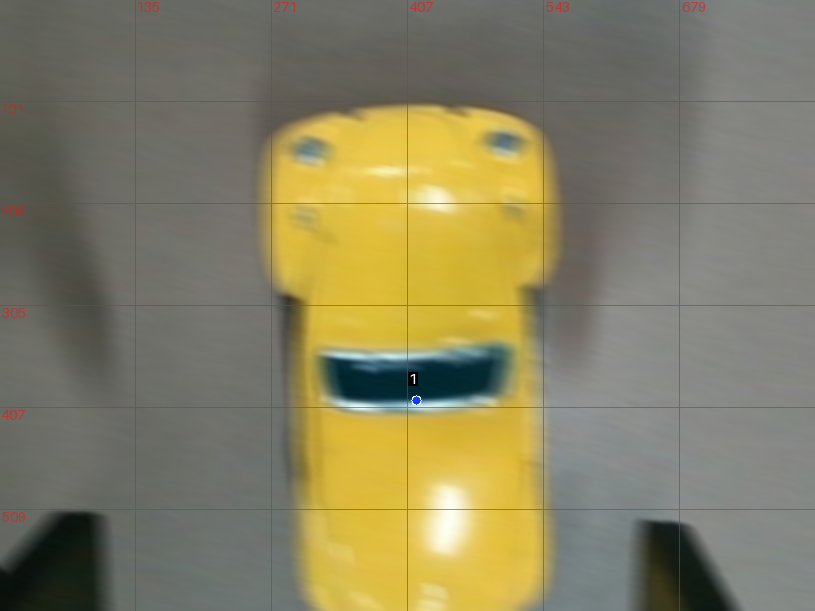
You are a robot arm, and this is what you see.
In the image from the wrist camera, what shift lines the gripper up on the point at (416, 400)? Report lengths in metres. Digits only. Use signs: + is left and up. [-0.008, 0.037]
